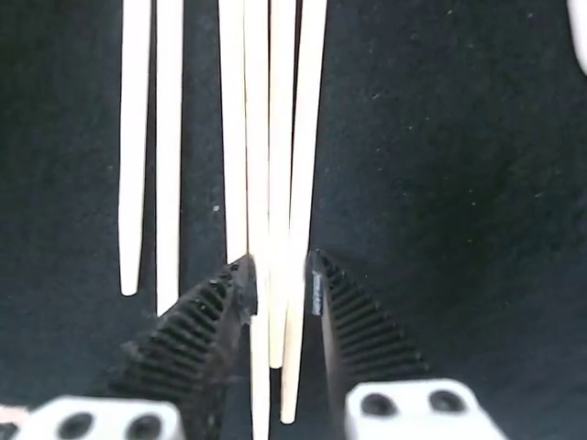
Relative to the camera, the spot at column 204, row 369 sits at a depth of 88 mm.
The estimated depth of the spot at column 85, row 355 from the camera is 127 mm.
The estimated depth of the spot at column 49, row 29 from the camera is 100 mm.
The spot at column 270, row 59 and the spot at column 204, row 369 sit about 79 mm from each other.
